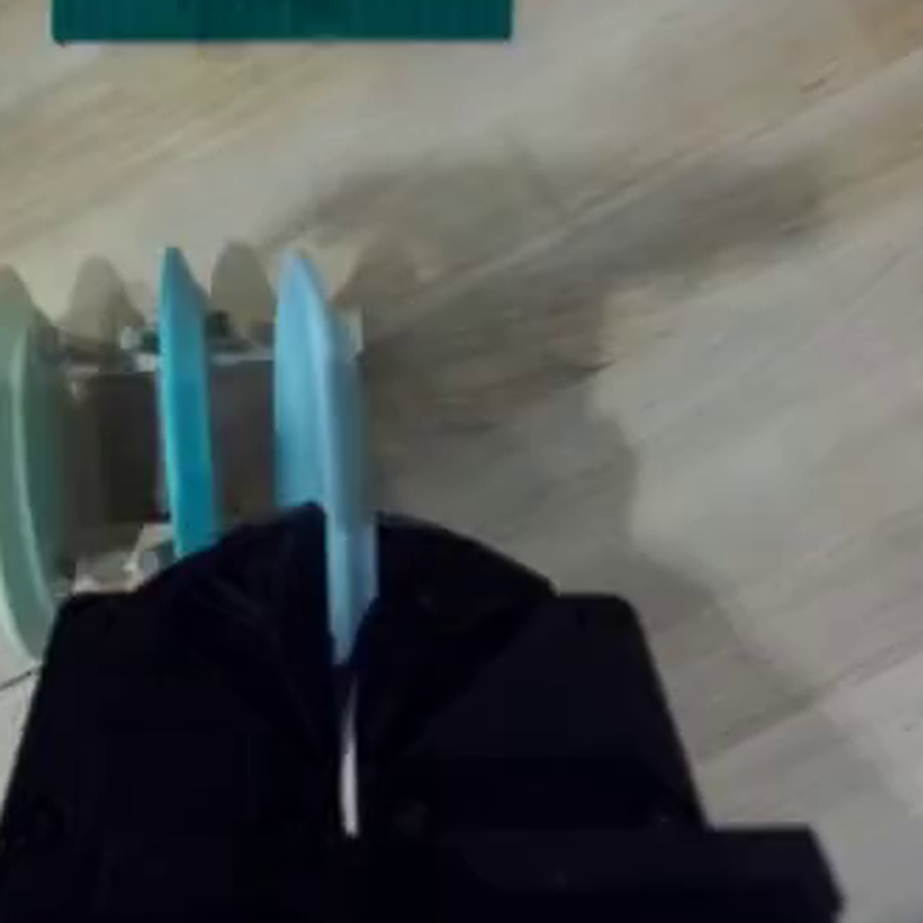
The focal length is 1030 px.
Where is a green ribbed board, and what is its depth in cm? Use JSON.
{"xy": [220, 9], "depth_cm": 35.8}
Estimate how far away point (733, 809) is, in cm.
35.8
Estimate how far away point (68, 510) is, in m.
0.300
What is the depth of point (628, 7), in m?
0.352
